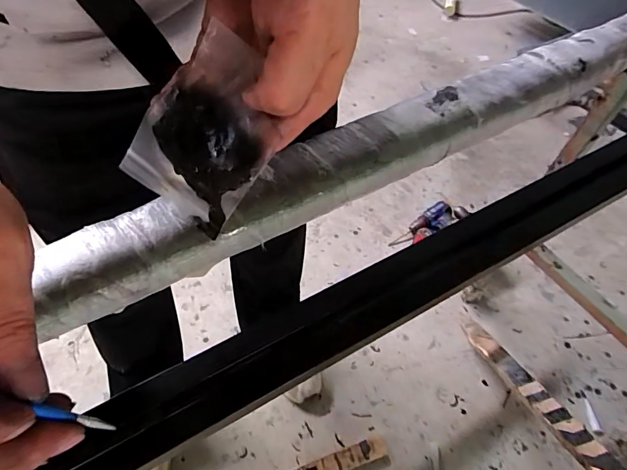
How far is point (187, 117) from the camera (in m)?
0.227
